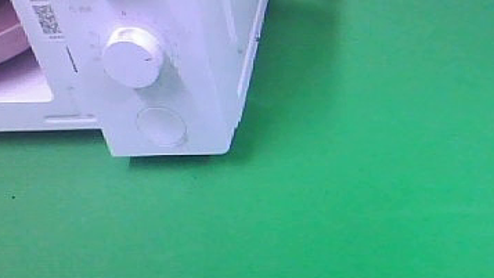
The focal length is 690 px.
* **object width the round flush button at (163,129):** 1.3 inches
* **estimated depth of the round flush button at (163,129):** 20.0 inches
